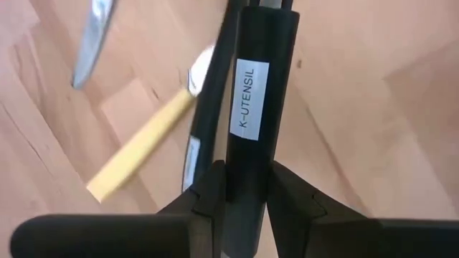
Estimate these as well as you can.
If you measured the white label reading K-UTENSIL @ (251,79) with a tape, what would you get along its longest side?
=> ~2.7 centimetres
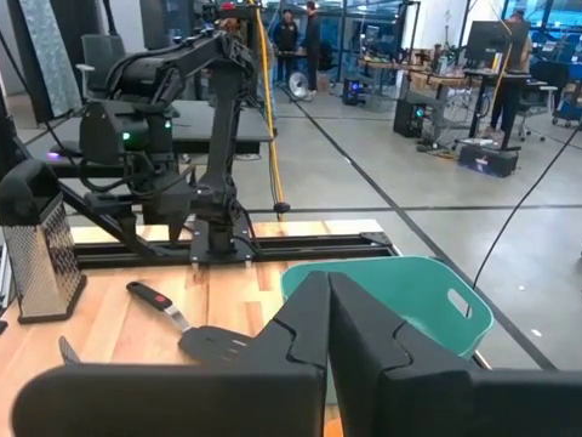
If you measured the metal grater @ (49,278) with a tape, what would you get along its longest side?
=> ~25.7 centimetres
